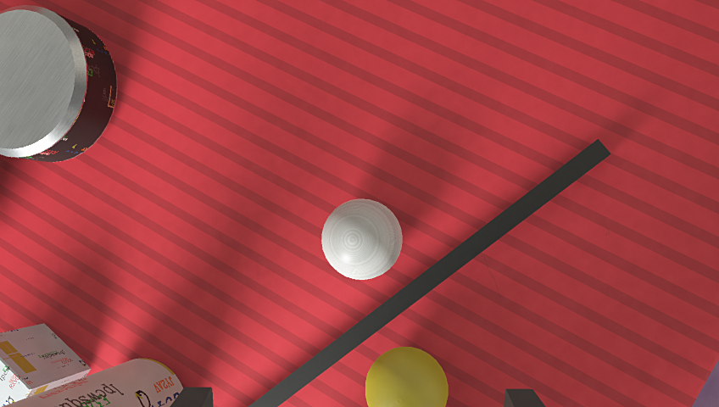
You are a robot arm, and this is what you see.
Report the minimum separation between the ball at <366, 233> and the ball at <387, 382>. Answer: 35 mm
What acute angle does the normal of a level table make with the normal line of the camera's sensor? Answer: 13 degrees
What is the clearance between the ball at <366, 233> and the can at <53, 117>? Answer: 149 mm
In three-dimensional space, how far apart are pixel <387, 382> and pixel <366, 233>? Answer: 68 mm
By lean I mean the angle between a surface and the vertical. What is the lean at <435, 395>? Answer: 38 degrees
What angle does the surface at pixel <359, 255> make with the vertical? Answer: 67 degrees
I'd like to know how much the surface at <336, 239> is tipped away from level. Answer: 25 degrees
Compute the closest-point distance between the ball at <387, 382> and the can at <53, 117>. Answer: 204 mm
